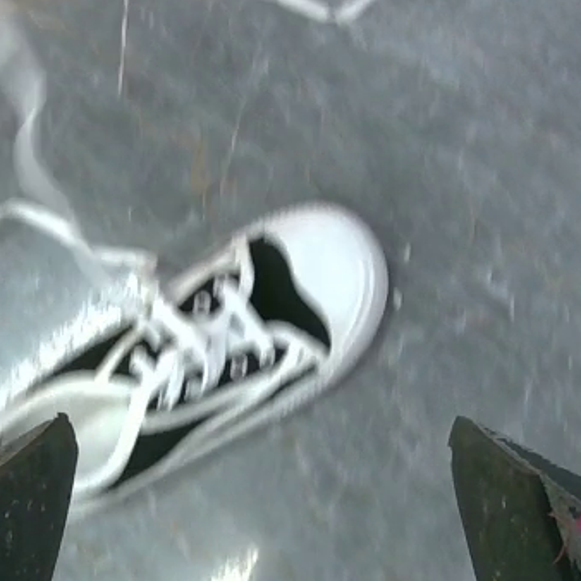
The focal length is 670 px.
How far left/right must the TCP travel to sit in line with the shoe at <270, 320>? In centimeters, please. 0.3 centimetres to the right.
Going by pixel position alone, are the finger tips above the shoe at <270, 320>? No.
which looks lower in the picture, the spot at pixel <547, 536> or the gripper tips The spot at pixel <547, 536>.
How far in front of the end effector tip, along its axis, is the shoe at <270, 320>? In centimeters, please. Approximately 15.6 centimetres.
